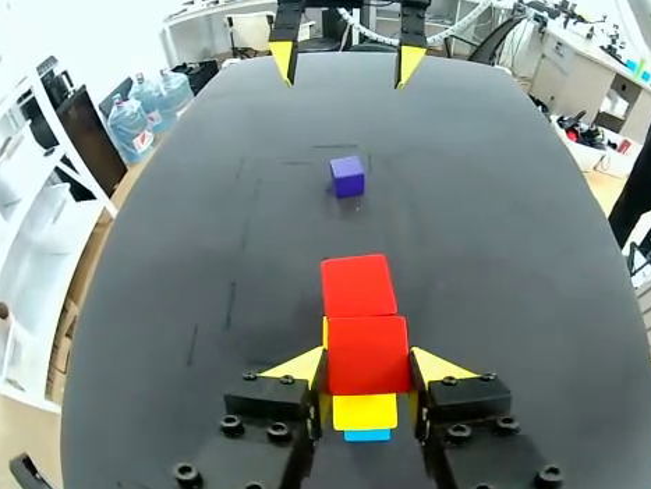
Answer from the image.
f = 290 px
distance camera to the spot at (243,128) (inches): 16.2
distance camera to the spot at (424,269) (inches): 10.2
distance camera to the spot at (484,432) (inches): 2.2
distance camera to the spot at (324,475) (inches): 6.7
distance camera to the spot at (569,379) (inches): 7.0
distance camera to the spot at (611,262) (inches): 9.1
